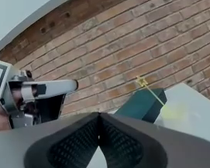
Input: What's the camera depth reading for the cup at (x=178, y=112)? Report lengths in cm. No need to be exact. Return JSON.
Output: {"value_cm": 43}
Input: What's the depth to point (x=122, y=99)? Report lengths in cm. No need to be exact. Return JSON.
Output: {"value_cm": 68}
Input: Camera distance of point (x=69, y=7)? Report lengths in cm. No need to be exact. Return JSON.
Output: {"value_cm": 56}
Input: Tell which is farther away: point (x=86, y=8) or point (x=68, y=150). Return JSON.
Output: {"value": "point (x=86, y=8)"}
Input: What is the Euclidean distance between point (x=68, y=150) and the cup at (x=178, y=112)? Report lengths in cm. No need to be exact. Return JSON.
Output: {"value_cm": 47}
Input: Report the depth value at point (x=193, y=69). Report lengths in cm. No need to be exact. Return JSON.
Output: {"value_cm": 57}
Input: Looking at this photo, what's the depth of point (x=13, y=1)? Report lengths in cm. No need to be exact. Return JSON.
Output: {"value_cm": 45}
